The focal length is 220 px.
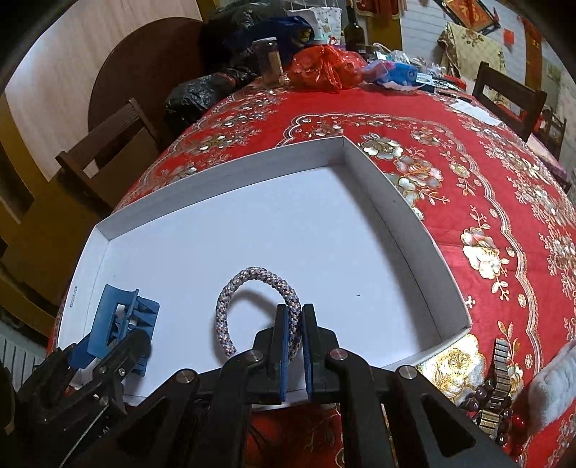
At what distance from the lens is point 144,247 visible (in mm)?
212

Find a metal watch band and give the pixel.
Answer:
[499, 374]

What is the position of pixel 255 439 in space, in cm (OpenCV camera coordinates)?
(-2.0, 10.9, 9.8)

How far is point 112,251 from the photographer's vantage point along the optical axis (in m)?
0.22

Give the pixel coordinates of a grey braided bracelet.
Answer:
[248, 284]

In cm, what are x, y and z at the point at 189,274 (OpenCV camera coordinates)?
(-8.6, 1.6, 17.7)

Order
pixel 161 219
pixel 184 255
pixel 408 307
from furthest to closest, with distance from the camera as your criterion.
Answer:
1. pixel 161 219
2. pixel 184 255
3. pixel 408 307

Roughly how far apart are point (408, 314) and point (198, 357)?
0.472 ft

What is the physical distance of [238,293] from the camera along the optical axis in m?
0.16

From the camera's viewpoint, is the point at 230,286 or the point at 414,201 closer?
the point at 230,286

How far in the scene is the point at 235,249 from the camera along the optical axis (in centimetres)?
18.3

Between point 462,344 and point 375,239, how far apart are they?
0.10m

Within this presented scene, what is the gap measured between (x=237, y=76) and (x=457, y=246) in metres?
1.07

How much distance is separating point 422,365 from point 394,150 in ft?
0.80

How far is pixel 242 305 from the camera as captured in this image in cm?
15.2

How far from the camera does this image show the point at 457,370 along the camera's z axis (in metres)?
0.10

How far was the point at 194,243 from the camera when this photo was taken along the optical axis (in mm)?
197

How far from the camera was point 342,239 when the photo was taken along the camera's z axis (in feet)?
0.56

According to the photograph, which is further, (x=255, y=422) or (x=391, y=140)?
(x=391, y=140)
